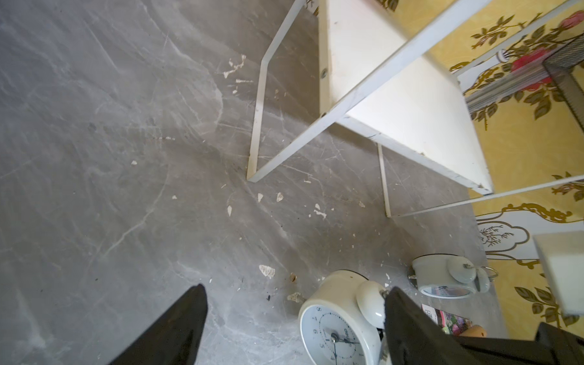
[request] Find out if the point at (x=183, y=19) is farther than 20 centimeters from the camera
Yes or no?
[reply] Yes
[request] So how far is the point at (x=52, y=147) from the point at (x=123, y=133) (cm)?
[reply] 5.3 centimeters
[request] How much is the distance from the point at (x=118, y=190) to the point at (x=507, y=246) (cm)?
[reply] 91.0 centimeters
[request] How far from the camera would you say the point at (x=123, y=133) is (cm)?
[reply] 22.0 centimeters
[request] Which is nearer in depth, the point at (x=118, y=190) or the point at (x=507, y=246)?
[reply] The point at (x=118, y=190)
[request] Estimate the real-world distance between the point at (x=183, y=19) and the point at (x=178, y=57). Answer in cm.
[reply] 6.6 centimeters
